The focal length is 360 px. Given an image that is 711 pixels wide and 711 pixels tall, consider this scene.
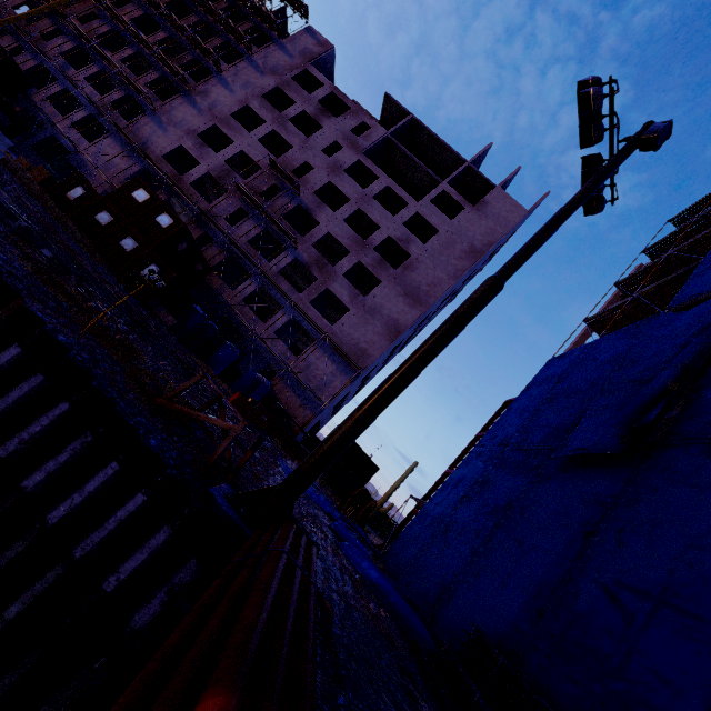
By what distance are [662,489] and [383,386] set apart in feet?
24.7

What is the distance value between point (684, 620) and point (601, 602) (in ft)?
5.15

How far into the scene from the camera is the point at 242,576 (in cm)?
230

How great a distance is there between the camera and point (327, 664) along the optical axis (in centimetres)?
381

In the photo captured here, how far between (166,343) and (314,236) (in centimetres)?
1946

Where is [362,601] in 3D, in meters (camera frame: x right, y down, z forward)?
(0.15, 5.26, 7.59)

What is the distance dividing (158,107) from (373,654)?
44.9 metres

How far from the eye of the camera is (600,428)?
11.3 metres

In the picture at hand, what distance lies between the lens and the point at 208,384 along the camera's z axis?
666 inches

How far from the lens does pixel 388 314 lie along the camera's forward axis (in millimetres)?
31109

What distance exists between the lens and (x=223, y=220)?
105 feet

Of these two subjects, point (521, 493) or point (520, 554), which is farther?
point (521, 493)

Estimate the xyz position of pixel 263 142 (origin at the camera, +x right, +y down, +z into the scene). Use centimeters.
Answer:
(-1024, -2377, 3972)

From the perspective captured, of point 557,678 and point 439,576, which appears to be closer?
point 557,678

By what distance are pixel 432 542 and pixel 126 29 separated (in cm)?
5360

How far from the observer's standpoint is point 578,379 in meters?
16.8

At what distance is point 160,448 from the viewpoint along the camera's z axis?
188 inches

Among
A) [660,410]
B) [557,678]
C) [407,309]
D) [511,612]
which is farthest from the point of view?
[407,309]

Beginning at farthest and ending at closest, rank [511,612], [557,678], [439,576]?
[439,576] → [511,612] → [557,678]

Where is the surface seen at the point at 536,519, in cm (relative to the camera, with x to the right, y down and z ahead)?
(556, 505, 1095)

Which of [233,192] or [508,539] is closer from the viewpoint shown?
[508,539]

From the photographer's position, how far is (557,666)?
270 inches

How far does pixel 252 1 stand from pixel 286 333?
36061mm
